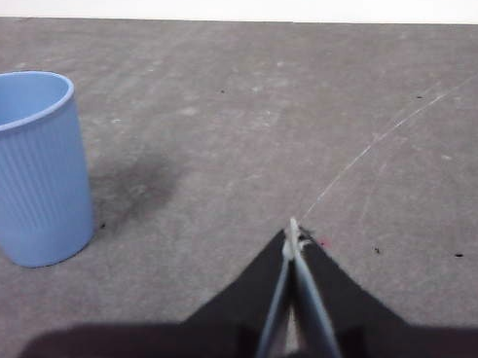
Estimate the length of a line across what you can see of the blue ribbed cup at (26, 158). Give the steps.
Actual size ≈ 12.7 cm
Edge pixels: (16, 72), (40, 266)
Size in the image = √((40 - 16)² + (266 - 72)²) = 195 px
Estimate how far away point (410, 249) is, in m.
0.290
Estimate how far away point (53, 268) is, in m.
0.284
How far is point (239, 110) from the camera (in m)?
0.463
